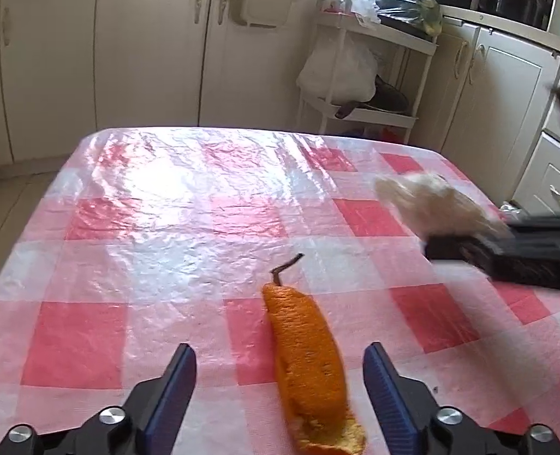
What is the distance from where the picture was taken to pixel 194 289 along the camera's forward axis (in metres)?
0.185

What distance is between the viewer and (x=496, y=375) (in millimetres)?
163

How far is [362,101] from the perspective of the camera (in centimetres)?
91.9

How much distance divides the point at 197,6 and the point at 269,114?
1.495 ft

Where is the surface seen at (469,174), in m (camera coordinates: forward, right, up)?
(0.894, 0.567, 0.173)

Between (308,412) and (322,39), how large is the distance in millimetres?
1006

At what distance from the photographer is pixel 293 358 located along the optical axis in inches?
5.32

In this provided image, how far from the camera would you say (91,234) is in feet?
0.678

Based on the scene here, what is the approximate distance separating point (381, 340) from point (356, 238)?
3.76 inches

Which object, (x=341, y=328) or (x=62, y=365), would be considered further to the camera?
(x=341, y=328)

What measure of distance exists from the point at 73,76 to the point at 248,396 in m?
1.138

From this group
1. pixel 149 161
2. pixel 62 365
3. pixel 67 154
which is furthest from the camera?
pixel 67 154

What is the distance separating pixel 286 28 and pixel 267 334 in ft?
3.462

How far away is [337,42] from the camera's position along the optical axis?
83.4cm

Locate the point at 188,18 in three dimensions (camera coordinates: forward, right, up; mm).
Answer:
(880, -279, 661)

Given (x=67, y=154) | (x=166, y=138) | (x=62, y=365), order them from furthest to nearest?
1. (x=67, y=154)
2. (x=166, y=138)
3. (x=62, y=365)

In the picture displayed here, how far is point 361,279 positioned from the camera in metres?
0.217

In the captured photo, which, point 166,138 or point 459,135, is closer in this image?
point 166,138

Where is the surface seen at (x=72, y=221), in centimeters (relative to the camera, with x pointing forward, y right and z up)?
(21.4, -15.1, 0.8)

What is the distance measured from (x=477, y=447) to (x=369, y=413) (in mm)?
90

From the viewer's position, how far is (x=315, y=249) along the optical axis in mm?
235

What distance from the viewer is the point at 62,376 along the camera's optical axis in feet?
0.398
